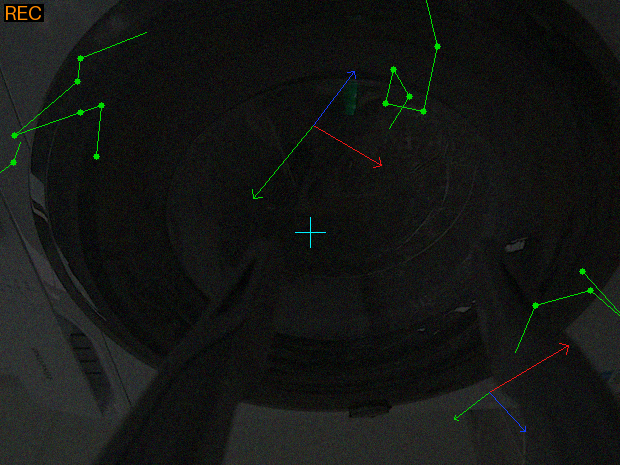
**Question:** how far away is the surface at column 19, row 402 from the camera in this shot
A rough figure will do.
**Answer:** 148 centimeters

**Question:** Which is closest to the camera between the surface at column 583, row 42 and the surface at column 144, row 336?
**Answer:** the surface at column 583, row 42

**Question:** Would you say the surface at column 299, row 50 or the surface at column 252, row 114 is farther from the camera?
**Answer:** the surface at column 252, row 114

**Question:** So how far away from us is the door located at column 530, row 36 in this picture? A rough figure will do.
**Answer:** 29 centimeters

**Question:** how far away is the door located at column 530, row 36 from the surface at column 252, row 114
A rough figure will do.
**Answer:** 21 centimeters

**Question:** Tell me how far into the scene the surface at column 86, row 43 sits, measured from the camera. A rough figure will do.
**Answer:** 30 centimeters

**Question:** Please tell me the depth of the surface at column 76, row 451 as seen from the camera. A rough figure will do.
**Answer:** 137 centimeters

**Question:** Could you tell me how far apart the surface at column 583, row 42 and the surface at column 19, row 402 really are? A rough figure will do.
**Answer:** 168 centimeters

